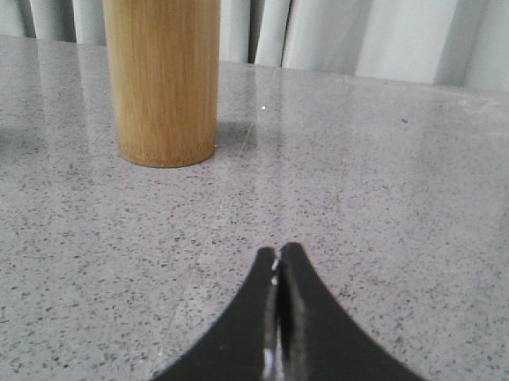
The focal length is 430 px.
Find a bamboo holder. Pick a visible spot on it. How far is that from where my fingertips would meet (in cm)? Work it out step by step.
Where the fingertips would meet: at (290, 278), depth ≈ 11.7 cm
Bamboo holder: at (161, 24), depth ≈ 28.9 cm
Forward = object depth - fingertip depth = 28.9 - 11.7 = 17.2 cm
Right of the fingertips ≈ -8.1 cm
Down from the fingertips ≈ -12.2 cm
Straight-line distance = √(forward² + right² + down²) = √(17.2² + (-8.1)² + (-12.2)²) = 22.6 cm
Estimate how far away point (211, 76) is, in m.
0.332
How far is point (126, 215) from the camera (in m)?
0.276
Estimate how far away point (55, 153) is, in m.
0.342
